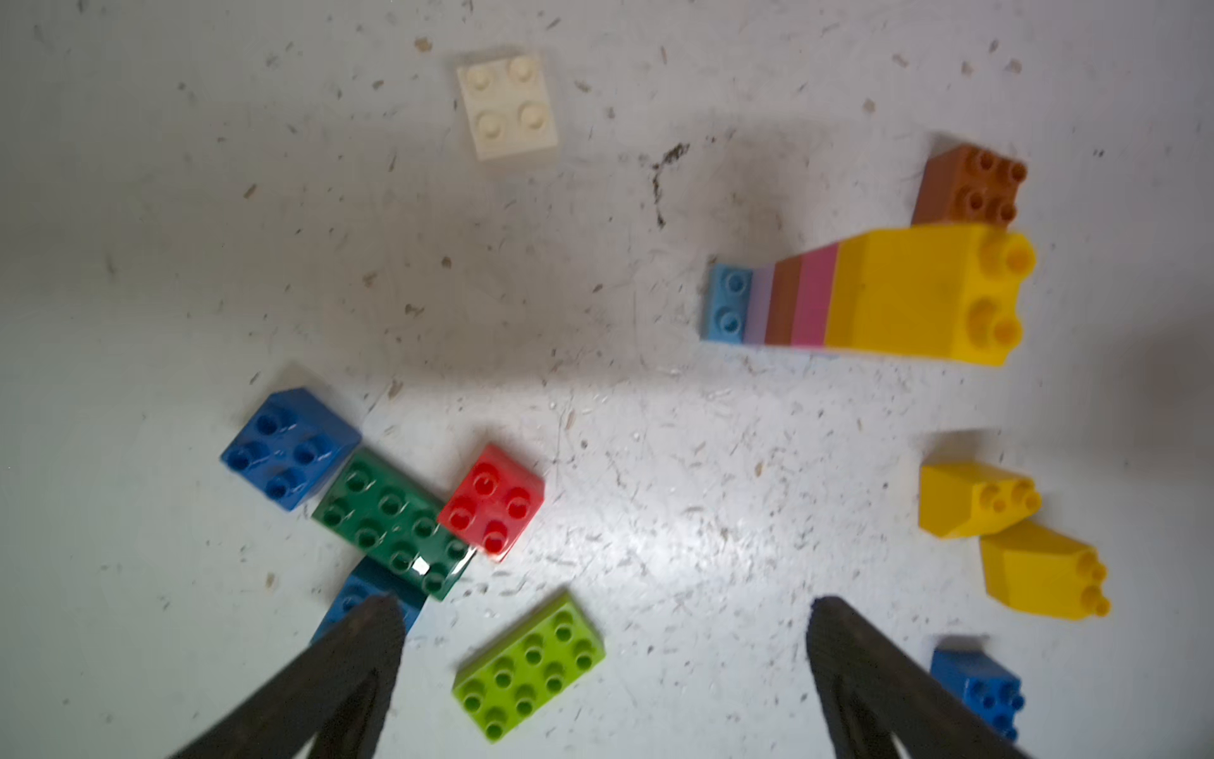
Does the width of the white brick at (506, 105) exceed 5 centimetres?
Nope
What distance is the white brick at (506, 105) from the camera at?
Around 15.7 centimetres
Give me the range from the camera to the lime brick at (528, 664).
Around 18.4 centimetres
